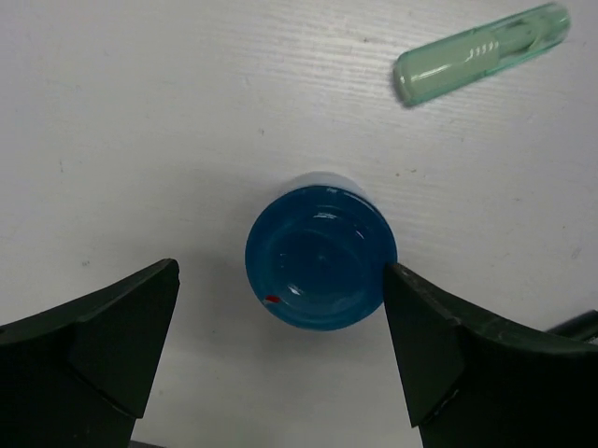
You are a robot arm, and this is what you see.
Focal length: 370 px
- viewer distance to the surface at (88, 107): 21cm
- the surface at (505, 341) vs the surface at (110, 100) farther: the surface at (110, 100)
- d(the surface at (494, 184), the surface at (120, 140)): 22cm
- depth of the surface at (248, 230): 22cm
